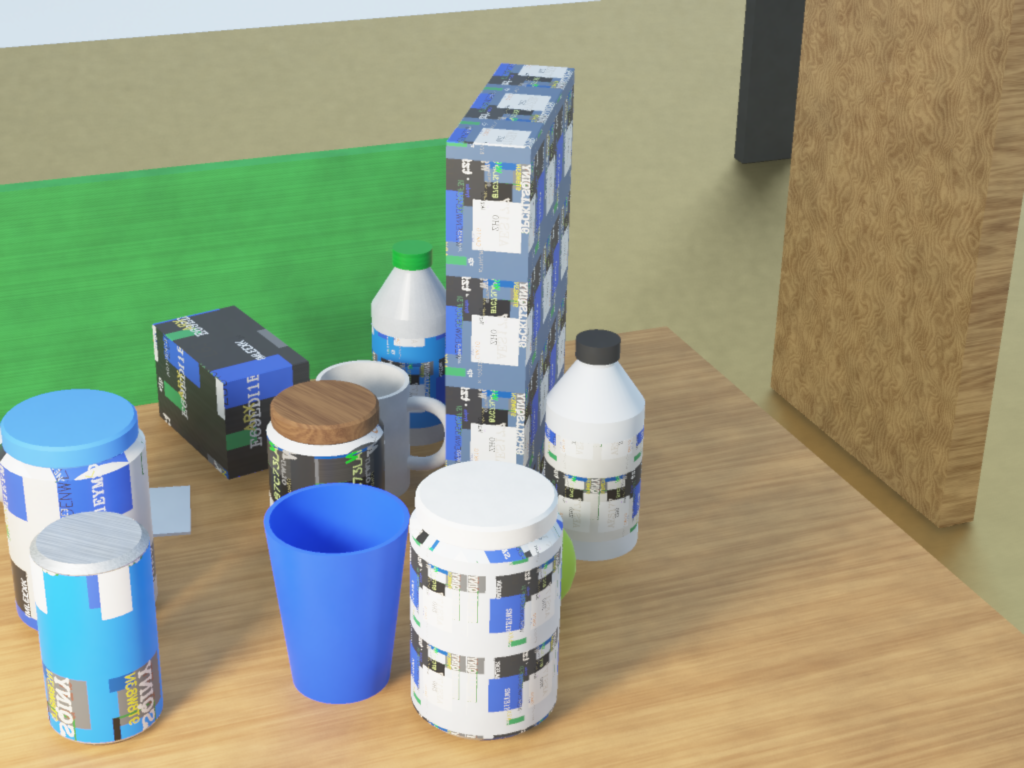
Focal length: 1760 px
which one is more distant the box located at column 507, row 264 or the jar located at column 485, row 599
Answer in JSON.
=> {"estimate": "box"}
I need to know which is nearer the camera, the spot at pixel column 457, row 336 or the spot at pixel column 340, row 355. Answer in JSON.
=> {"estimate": "spot at pixel column 457, row 336"}
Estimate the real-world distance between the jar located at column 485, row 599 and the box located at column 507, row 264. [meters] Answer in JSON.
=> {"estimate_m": 0.25}
